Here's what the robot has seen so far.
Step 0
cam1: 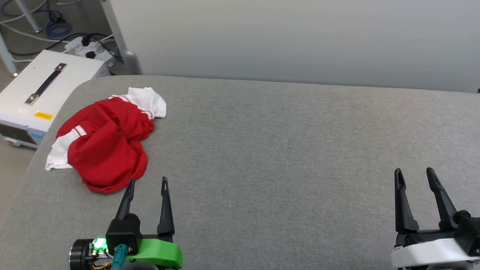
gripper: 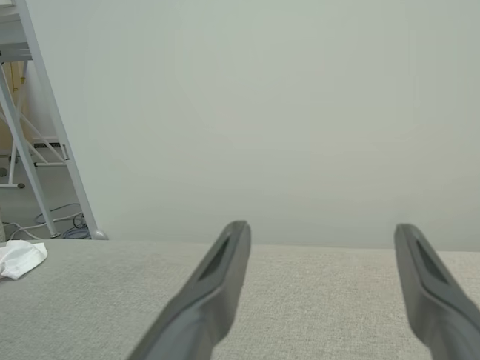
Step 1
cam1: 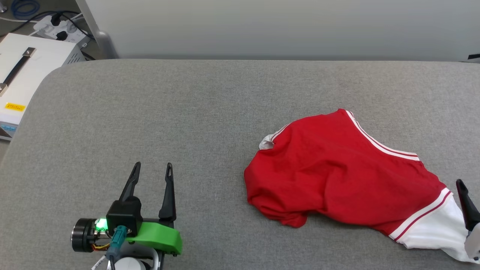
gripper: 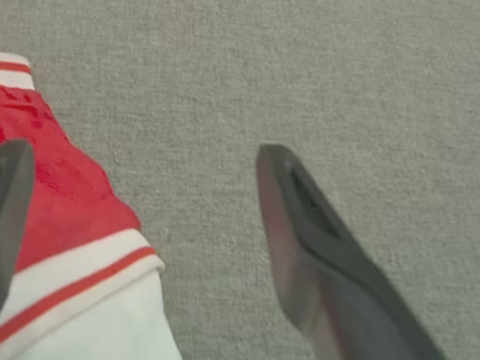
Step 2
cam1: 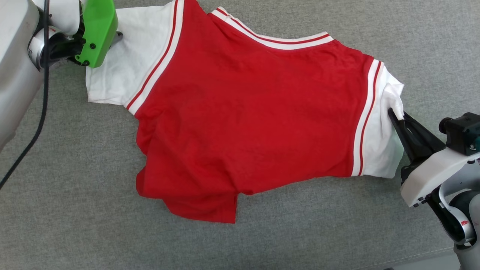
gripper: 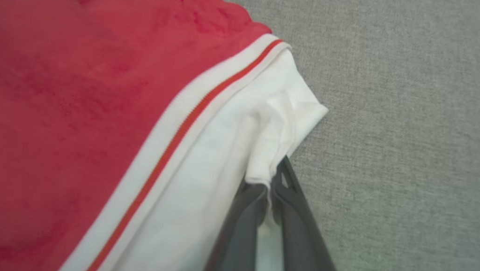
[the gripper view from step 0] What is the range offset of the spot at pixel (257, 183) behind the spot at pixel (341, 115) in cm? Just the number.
11.2

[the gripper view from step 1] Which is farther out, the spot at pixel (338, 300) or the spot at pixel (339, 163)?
spot at pixel (339, 163)

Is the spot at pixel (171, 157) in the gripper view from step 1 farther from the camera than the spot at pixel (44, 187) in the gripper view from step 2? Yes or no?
Yes

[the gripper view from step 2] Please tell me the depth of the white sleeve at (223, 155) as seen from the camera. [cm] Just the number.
10.3

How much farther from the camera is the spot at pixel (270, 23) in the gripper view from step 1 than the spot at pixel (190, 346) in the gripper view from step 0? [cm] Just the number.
18.6

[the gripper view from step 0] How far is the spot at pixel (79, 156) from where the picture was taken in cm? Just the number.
89.5

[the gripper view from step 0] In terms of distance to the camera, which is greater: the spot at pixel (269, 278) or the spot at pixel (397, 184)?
spot at pixel (397, 184)

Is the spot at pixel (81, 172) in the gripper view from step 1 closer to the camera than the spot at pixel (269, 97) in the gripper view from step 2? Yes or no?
No

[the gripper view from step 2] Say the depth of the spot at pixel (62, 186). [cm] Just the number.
9.7

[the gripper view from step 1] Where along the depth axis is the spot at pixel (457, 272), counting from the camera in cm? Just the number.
21.9

